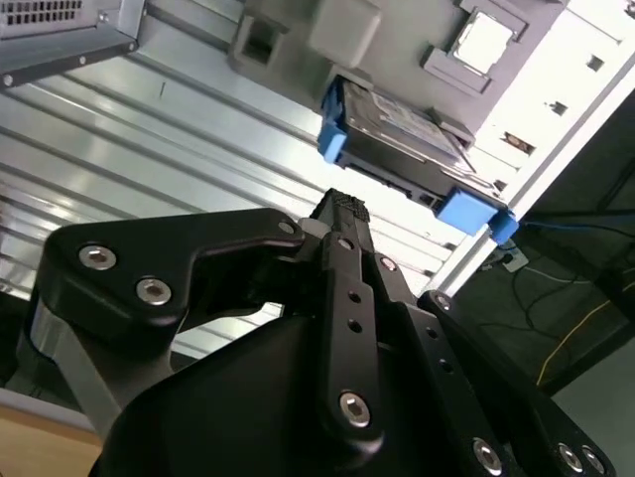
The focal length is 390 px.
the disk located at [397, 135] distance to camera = 0.22 meters
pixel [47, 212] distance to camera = 0.41 meters
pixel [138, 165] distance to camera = 0.38 meters
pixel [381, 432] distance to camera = 0.06 meters
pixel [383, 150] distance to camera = 0.20 meters
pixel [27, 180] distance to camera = 0.39 meters
